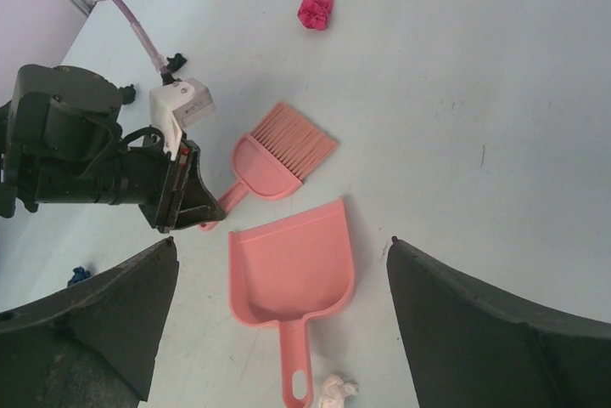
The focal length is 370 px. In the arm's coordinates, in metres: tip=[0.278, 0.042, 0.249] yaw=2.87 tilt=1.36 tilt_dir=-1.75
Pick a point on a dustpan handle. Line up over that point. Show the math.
Dustpan handle: pixel (294, 331)
Going straight down, the gripper lands at: (378, 322)
Gap right in the image ~ -0.078 m
Gap up in the image ~ -0.007 m
Image right, in the arm's axes = (cos(yaw), sin(yaw)) = (cos(2.87), sin(2.87)) = (-0.963, 0.268)
Image up, in the arm's axes = (-sin(yaw), cos(yaw)) = (-0.268, -0.963)
Move = gap right * image right + gap up * image up = -0.078 * (-0.963, 0.268) + (-0.007) * (-0.268, -0.963) = (0.077, -0.014) m
Target = tip + move = (0.278, 0.042) + (0.077, -0.014) = (0.355, 0.028) m
Length of the move = sqrt(0.077**2 + (-0.014)**2) = 0.078 m
Lined up before the move (within 0.02 m)? 0.078 >= 0.02, so no
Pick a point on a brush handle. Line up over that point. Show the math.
Brush handle: pixel (236, 193)
Going straight down, the gripper lands at: (378, 322)
Gap right in the image ~ -0.164 m
Gap up in the image ~ 0.168 m
Image right, in the arm's axes = (cos(yaw), sin(yaw)) = (cos(2.87), sin(2.87)) = (-0.963, 0.268)
Image up, in the arm's axes = (-sin(yaw), cos(yaw)) = (-0.268, -0.963)
Move = gap right * image right + gap up * image up = -0.164 * (-0.963, 0.268) + 0.168 * (-0.268, -0.963) = (0.113, -0.206) m
Target = tip + move = (0.278, 0.042) + (0.113, -0.206) = (0.391, -0.164) m
Length of the move = sqrt(0.113**2 + (-0.206)**2) = 0.235 m
Lined up before the move (within 0.02 m)? 0.235 >= 0.02, so no
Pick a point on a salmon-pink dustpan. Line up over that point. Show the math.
Salmon-pink dustpan: pixel (291, 255)
Going straight down, the gripper lands at: (378, 322)
Gap right in the image ~ -0.089 m
Gap up in the image ~ 0.077 m
Image right, in the arm's axes = (cos(yaw), sin(yaw)) = (cos(2.87), sin(2.87)) = (-0.963, 0.268)
Image up, in the arm's axes = (-sin(yaw), cos(yaw)) = (-0.268, -0.963)
Move = gap right * image right + gap up * image up = -0.089 * (-0.963, 0.268) + 0.077 * (-0.268, -0.963) = (0.065, -0.098) m
Target = tip + move = (0.278, 0.042) + (0.065, -0.098) = (0.343, -0.056) m
Length of the move = sqrt(0.065**2 + (-0.098)**2) = 0.118 m
Lined up before the move (within 0.02 m)? 0.118 >= 0.02, so no
